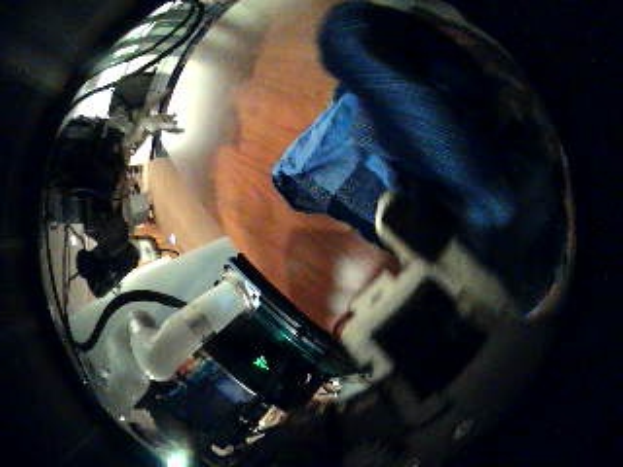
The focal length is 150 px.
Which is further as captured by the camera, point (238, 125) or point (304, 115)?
point (238, 125)

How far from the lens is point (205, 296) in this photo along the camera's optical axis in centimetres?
28.1

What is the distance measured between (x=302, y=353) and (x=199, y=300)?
30.9 cm

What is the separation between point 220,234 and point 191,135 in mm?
1541

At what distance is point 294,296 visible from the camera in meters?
0.192

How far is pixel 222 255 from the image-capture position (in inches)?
37.91

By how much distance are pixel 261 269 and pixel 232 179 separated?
13.4cm

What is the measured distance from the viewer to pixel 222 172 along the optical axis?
187 millimetres

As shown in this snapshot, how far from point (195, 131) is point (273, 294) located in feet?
1.268

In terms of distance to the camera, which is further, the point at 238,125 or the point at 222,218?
the point at 222,218

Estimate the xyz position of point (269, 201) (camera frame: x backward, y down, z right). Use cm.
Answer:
(-16.3, -3.2, -4.2)

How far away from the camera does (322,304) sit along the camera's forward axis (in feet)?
0.568

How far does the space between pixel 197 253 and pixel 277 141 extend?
1051 millimetres

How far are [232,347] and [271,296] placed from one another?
0.247 meters

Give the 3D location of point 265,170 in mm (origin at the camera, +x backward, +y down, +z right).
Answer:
(-153, -66, -45)

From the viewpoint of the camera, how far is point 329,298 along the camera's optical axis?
16.5 centimetres

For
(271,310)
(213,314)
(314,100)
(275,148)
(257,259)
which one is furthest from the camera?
(271,310)

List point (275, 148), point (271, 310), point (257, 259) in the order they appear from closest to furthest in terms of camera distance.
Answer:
point (275, 148), point (257, 259), point (271, 310)

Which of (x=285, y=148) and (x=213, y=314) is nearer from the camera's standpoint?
(x=285, y=148)

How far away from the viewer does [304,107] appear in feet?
0.369

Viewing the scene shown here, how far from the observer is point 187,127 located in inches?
8.28

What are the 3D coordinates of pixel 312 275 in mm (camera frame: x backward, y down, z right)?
(-165, 53, 7)

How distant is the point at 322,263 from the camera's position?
0.508 feet
